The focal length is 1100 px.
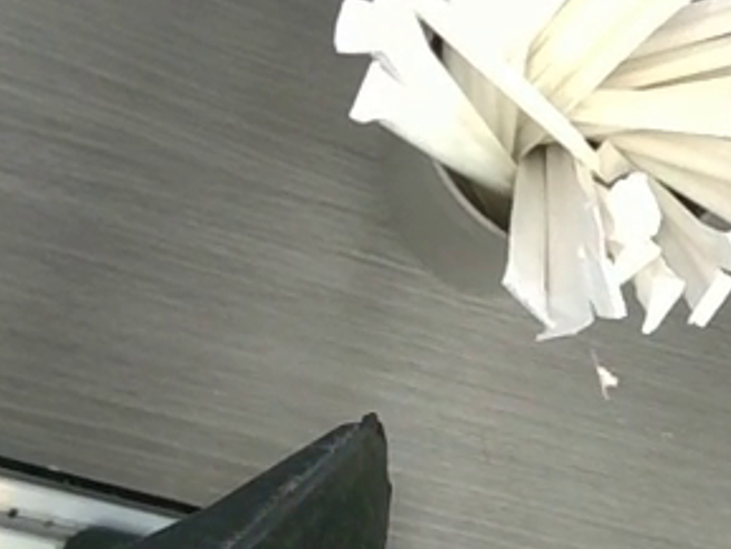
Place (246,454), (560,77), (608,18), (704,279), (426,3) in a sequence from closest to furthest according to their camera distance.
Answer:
(704,279) → (426,3) → (608,18) → (560,77) → (246,454)

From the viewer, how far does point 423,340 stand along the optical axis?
1.576 ft

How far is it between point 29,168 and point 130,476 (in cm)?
12.8

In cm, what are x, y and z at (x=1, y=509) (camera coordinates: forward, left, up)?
(46.6, 13.6, -9.2)

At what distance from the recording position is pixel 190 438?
0.473 meters

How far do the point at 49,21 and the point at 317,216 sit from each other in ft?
0.419

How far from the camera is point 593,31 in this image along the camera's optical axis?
13.12 inches

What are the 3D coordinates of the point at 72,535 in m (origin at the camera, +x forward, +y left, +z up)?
(0.466, 0.111, -0.103)

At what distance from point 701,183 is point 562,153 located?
0.048 meters

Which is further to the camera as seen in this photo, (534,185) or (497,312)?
(497,312)

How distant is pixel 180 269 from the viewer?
0.478m

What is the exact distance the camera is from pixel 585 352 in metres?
0.484

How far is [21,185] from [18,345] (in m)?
0.063

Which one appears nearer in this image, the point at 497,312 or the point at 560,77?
the point at 560,77

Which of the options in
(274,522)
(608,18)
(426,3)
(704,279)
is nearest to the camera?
(274,522)

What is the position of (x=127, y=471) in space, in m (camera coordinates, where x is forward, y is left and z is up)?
(0.471, 0.091, -0.080)

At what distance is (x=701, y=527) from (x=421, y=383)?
0.477 feet

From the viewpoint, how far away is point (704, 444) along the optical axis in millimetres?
484

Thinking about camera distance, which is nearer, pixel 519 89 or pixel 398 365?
pixel 519 89

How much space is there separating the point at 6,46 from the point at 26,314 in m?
0.106

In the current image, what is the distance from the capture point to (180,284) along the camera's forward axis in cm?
47.7

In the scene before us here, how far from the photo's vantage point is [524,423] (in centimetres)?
48.0

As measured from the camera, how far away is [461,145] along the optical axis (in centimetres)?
33.1
